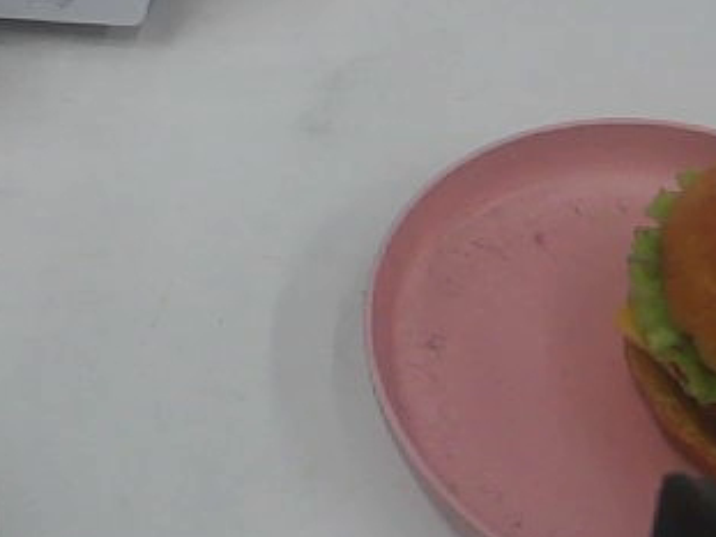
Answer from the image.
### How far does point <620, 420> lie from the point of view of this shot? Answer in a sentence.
The estimated depth of point <620, 420> from the camera is 0.395 meters.

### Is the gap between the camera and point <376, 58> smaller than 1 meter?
yes

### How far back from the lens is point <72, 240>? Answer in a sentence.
Point <72, 240> sits 0.453 meters from the camera.

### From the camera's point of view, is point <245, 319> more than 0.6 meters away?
no

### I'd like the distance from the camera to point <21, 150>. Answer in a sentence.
Point <21, 150> sits 0.486 meters from the camera.

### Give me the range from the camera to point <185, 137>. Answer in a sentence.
Along the camera's viewing axis, point <185, 137> is 0.493 meters out.

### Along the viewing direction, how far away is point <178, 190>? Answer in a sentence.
The z-distance from the camera to point <178, 190> is 0.473 meters.

